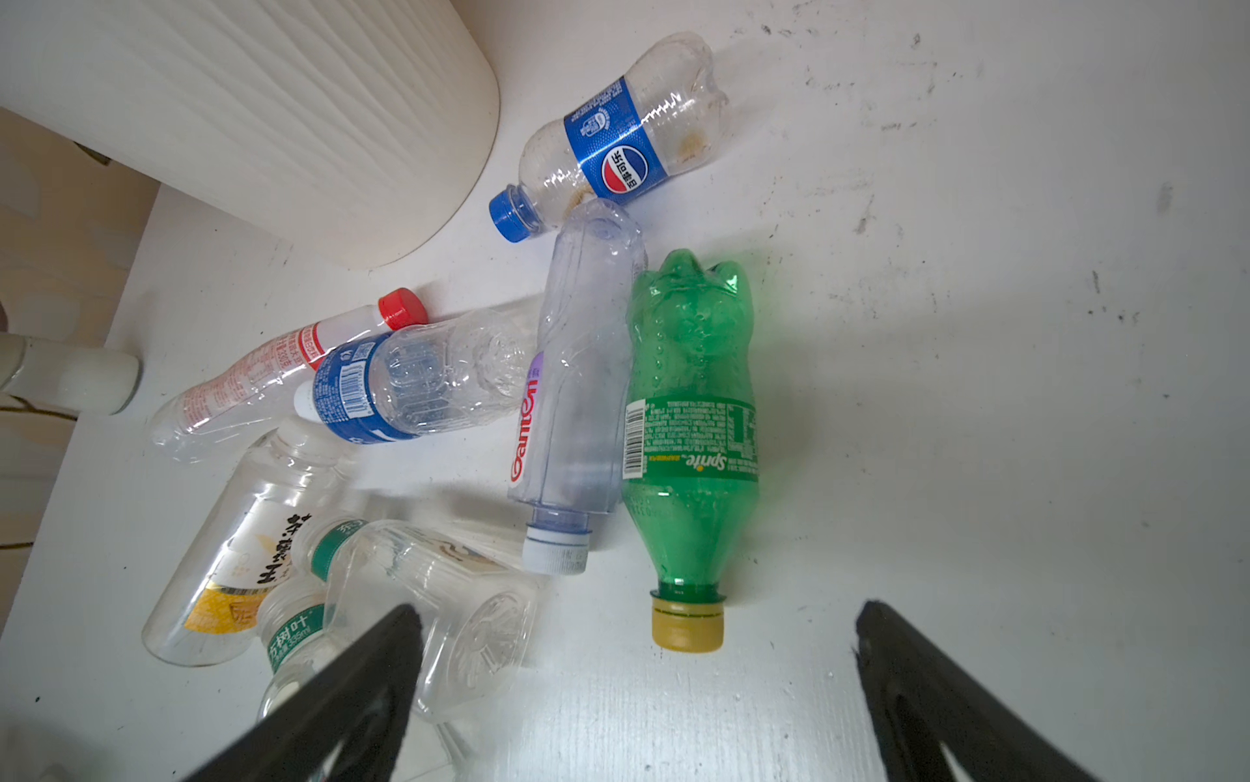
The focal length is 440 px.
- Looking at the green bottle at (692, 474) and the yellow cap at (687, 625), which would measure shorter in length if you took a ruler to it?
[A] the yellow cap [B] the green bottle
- [A] the yellow cap
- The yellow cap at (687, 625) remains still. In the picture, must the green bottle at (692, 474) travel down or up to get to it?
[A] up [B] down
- [B] down
